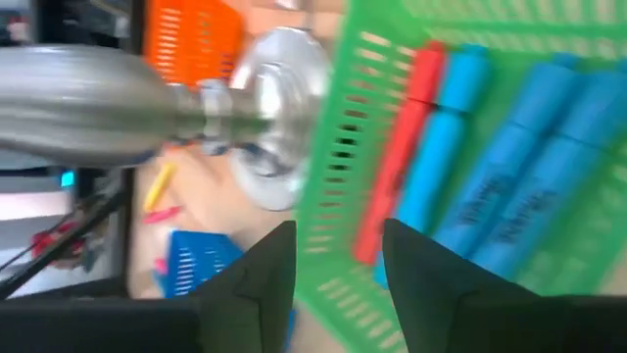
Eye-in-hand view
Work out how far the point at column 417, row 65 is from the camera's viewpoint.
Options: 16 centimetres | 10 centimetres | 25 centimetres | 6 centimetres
16 centimetres
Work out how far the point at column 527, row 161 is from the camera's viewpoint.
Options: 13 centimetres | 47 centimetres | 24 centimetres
13 centimetres
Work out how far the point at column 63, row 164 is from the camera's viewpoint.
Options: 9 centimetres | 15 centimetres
15 centimetres
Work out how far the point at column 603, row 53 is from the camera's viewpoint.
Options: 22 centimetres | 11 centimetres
11 centimetres
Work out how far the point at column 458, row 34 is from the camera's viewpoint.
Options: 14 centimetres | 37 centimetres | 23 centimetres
14 centimetres
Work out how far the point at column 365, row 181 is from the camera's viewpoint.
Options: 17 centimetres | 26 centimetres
17 centimetres
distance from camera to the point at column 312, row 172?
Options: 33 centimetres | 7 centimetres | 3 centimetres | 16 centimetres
16 centimetres
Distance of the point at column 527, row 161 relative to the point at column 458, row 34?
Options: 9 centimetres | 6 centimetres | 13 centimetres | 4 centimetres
6 centimetres
